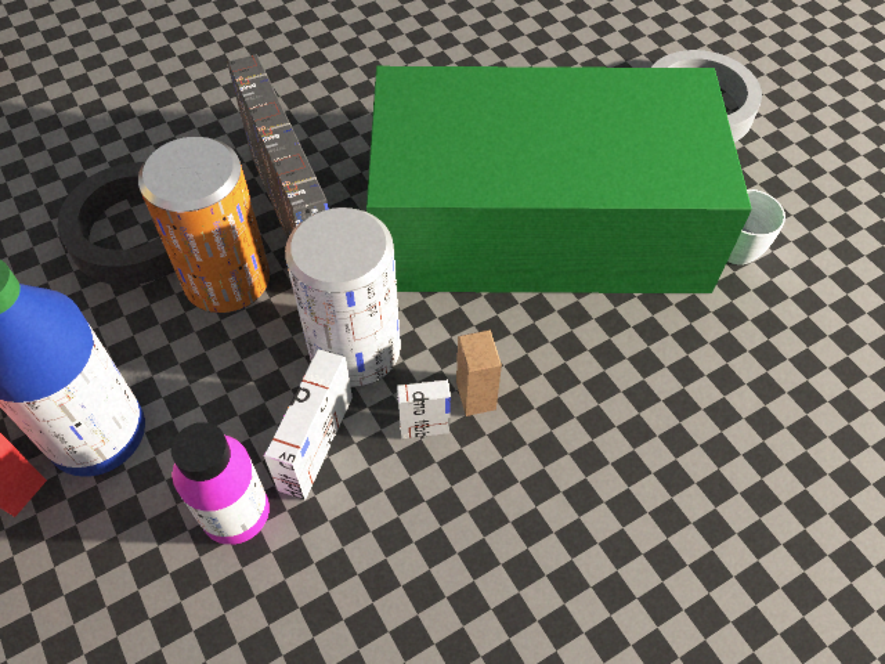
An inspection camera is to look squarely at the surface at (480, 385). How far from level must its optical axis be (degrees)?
0
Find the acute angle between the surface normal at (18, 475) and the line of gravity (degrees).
90
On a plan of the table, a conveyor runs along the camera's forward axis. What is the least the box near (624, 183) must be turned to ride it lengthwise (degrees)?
90
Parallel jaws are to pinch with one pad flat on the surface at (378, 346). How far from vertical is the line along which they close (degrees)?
90
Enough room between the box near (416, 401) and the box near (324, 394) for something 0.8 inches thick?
yes
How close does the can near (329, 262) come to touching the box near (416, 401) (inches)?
1.4
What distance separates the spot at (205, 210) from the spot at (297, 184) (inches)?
2.6
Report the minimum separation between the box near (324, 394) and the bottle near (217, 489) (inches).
0.3
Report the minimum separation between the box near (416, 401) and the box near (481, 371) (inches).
0.5
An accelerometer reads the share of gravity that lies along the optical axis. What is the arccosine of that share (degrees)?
33
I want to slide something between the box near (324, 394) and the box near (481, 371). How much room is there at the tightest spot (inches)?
2.9
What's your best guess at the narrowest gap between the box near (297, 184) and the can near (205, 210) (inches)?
0.8
